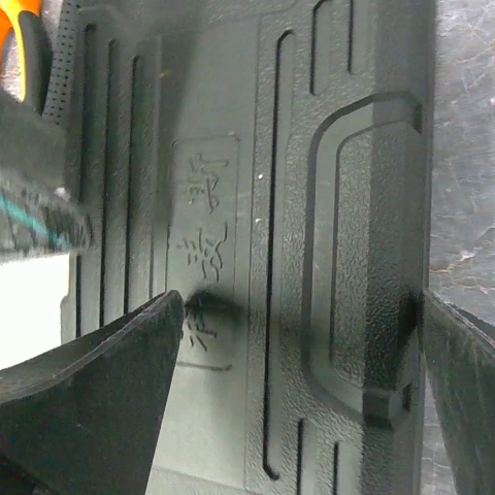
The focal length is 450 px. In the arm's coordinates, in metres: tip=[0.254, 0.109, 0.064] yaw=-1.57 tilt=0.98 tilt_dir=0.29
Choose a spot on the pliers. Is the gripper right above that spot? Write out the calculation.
Pliers: at (2, 21)
Going straight down, the gripper lands at: (298, 300)
Offset right in the image ≈ -0.226 m
Offset up in the image ≈ 0.169 m
Image right, in the arm's axes = (cos(yaw), sin(yaw)) = (cos(-1.57), sin(-1.57)) = (0.001, -1.000)
Image up, in the arm's axes = (-sin(yaw), cos(yaw)) = (1.000, 0.001)
Move = offset right × image right + offset up × image up = -0.226 × (0.001, -1.000) + 0.169 × (1.000, 0.001) = (0.169, 0.226) m
Goal = tip + move = (0.254, 0.109) + (0.169, 0.226) = (0.423, 0.335) m
Distance to move = √(0.169² + 0.226²) = 0.282 m
Lined up (within 0.02 m)? 0.282 ≥ 0.02, so no
